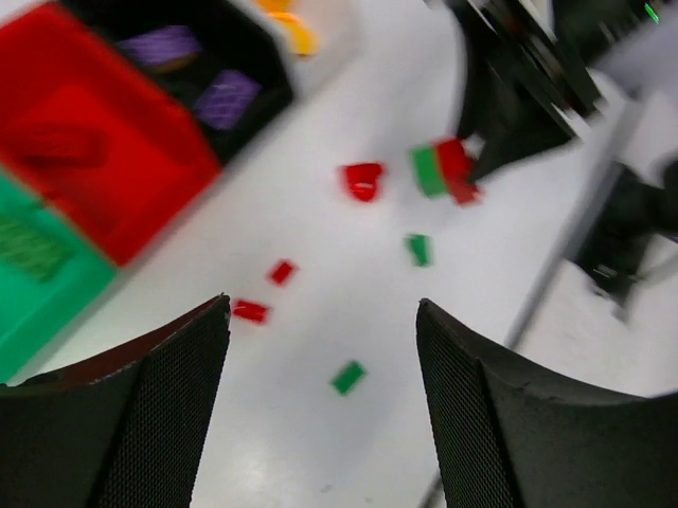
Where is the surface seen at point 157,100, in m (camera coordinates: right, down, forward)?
(-0.134, -0.117, 0.307)

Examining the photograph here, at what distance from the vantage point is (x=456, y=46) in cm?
58.9

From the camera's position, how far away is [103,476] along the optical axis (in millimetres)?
73

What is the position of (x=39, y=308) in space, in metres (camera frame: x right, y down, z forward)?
(-0.211, 0.037, 0.291)

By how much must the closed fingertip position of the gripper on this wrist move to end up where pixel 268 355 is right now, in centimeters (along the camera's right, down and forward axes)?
(-5.7, 7.2, 22.8)

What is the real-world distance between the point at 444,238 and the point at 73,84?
1.327 feet

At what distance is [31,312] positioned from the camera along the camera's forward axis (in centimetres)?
28.8

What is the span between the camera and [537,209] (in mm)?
549

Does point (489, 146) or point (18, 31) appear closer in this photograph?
point (489, 146)

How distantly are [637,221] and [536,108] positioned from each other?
1.054ft

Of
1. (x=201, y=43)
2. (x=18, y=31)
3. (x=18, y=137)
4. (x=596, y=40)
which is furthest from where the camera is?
(x=201, y=43)

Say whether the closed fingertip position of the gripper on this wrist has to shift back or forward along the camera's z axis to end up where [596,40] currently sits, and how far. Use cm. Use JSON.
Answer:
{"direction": "forward", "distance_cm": 9.3}

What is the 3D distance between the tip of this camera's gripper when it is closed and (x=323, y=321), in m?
0.259

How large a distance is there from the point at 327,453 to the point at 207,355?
0.286m

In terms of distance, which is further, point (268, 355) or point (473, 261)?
point (473, 261)

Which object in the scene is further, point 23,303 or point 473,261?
point 473,261

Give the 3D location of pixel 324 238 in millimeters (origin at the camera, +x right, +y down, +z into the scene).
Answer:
(-13, -19, 430)

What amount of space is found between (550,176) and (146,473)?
61.4 centimetres

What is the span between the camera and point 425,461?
398mm

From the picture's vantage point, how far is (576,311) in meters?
0.517

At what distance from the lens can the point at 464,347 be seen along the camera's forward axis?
97mm

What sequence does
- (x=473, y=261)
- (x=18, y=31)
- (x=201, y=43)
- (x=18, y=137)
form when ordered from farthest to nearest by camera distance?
1. (x=473, y=261)
2. (x=201, y=43)
3. (x=18, y=137)
4. (x=18, y=31)

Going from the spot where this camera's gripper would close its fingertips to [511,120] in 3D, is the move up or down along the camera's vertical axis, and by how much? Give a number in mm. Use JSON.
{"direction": "up", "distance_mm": 106}

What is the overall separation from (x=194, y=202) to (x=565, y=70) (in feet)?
1.036

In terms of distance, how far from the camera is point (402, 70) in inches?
21.21

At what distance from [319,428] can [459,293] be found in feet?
0.698

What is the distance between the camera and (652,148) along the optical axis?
2.196ft
